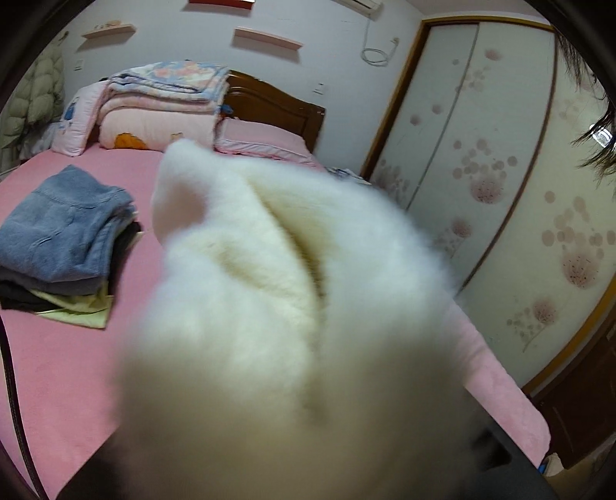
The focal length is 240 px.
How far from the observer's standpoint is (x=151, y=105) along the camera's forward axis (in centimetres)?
73.5

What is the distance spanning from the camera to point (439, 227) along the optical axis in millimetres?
1322

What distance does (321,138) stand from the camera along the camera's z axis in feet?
5.646

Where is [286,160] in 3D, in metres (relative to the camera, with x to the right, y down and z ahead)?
(-0.120, -0.597, 1.316)

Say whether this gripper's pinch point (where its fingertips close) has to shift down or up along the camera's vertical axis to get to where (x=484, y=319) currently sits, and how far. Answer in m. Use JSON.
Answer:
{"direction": "down", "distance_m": 0.274}

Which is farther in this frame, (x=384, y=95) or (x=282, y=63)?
(x=384, y=95)

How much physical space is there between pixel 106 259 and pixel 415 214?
167.8 centimetres

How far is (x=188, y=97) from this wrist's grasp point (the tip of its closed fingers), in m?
1.142

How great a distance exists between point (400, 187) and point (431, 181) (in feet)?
1.050

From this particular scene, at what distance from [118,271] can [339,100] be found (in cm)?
189.2

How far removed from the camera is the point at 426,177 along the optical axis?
141.8cm

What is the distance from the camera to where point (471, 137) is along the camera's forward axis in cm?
104.5

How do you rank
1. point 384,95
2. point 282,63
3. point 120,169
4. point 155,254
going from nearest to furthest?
point 155,254 → point 120,169 → point 282,63 → point 384,95

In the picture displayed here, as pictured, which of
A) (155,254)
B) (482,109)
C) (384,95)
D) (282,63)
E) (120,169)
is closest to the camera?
(155,254)

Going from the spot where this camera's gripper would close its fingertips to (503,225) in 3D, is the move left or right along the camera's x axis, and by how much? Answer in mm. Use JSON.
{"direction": "right", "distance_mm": 1023}

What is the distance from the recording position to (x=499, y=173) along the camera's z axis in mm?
901

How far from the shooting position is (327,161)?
6.111ft

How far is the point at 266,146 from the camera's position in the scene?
48.87 inches

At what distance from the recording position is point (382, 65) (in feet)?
4.608

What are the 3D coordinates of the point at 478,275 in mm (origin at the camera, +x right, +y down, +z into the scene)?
(940, 76, 1048)

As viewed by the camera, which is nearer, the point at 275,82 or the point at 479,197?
the point at 479,197

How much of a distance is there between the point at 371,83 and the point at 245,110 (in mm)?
1072

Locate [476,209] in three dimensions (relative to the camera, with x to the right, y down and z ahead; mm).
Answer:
(957, -293, 1069)

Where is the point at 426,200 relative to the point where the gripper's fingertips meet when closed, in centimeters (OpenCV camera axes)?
(81.3, -44.9, 129.8)

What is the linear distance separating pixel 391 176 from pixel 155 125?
1688 mm

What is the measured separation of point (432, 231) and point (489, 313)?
0.642 meters

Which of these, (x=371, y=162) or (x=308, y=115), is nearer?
(x=308, y=115)
